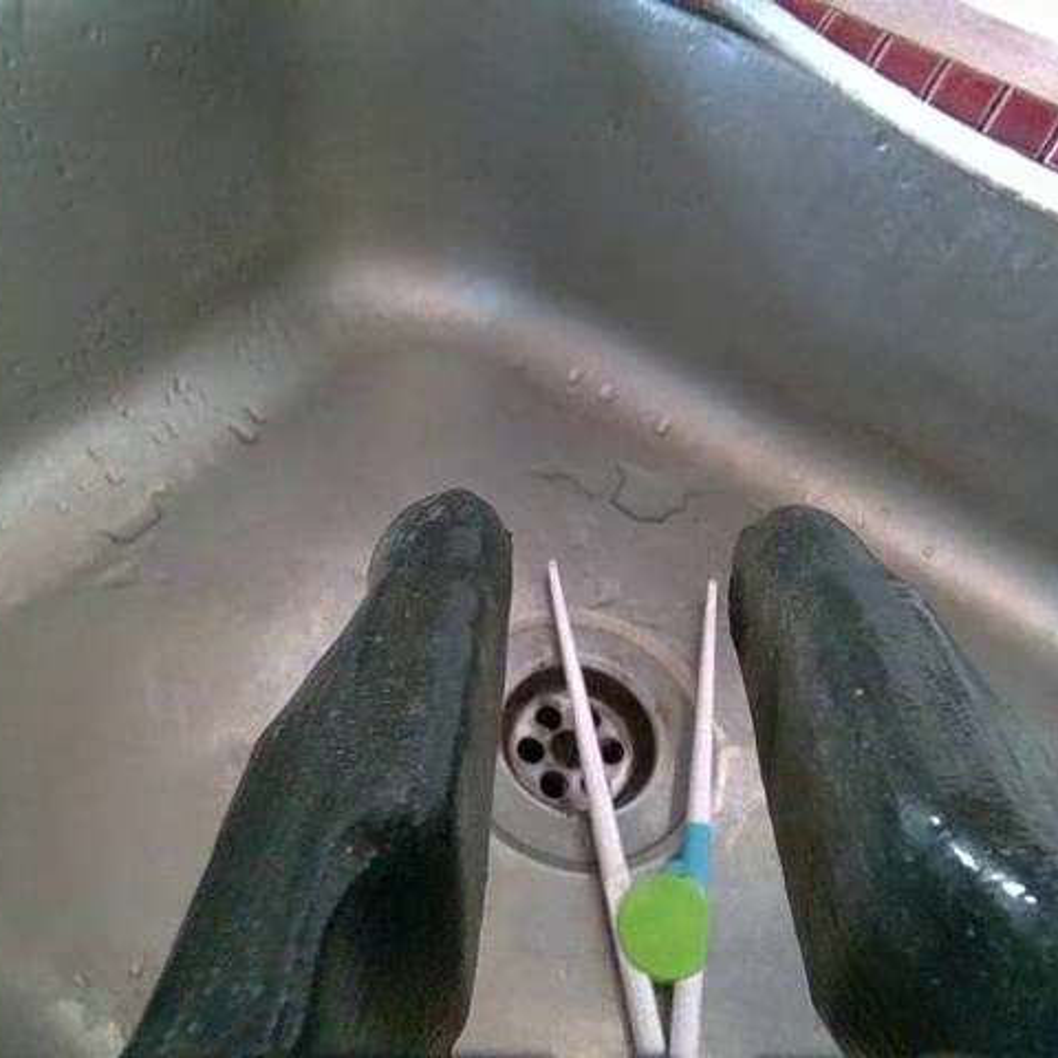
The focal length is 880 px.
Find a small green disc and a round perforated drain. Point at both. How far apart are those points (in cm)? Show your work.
Small green disc: pixel (662, 924), depth: about 24.7 cm
Round perforated drain: pixel (638, 695), depth: about 29.4 cm
Offset across the image: about 5.5 cm
Depth offset = 29.4 - 24.7 = 4.7 cm
Distance = sqrt(offset across the image^2 + depth offset^2) = sqrt(5.5^2 + 4.7^2) = 7.2 cm
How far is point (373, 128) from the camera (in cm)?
30.6
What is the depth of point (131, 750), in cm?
25.3
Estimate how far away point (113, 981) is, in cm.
22.1
